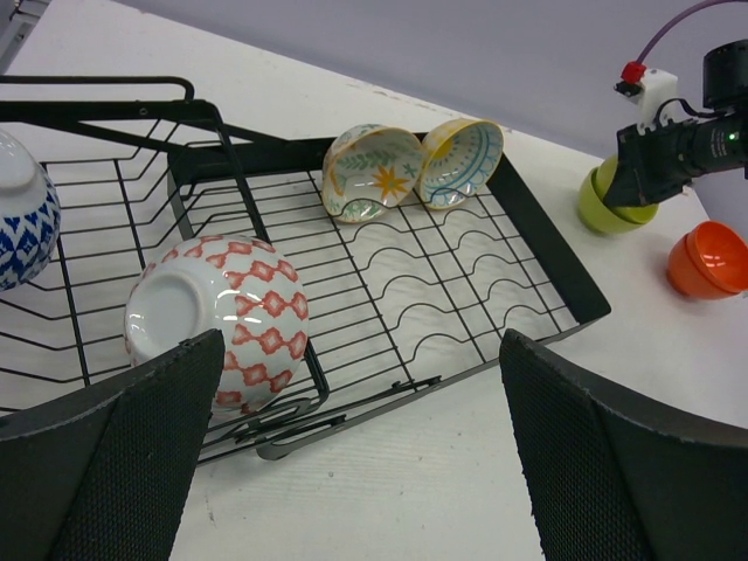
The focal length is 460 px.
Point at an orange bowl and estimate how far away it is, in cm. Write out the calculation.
Location: (686, 279)
Edge pixels: (670, 250), (710, 298)
Size in the image = sqrt((710 - 670)^2 + (298 - 250)^2) = 62 px
Real size ≈ 8.7 cm
Distance from the camera = focal length * real size / size in the image = 460 * 8.7 / 62 = 64.5 cm
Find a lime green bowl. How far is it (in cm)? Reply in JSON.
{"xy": [596, 215], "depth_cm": 65.2}
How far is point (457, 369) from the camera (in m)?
0.469
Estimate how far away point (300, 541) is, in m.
0.349
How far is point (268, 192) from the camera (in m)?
0.487
